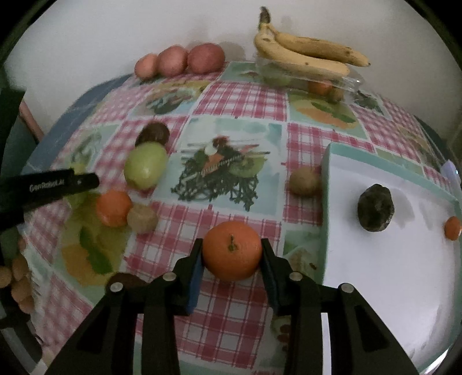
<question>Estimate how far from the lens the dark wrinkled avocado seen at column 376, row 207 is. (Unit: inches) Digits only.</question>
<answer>4.2</answer>
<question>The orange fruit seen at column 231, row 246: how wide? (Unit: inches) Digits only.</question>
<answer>1.4</answer>
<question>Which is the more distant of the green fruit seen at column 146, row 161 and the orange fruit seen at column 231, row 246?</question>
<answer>green fruit</answer>
